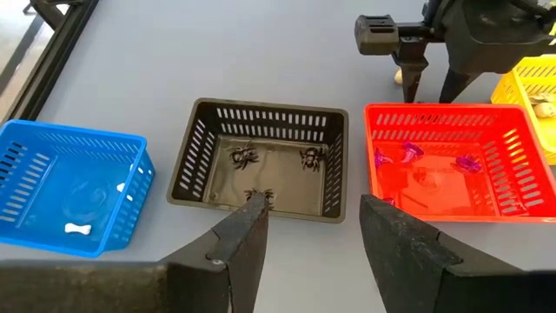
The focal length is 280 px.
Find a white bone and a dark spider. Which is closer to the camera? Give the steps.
White bone: at (72, 229), depth ≈ 28.1 cm
Dark spider: at (314, 155), depth ≈ 31.1 cm
Comparison: 28.1 < 31.1
Closer to the camera: white bone
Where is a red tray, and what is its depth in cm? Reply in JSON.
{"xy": [505, 194], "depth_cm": 27.4}
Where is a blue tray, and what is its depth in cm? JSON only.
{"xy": [78, 170], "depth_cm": 31.4}
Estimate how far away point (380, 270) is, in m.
0.084
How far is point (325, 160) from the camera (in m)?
0.308
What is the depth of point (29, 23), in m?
1.648
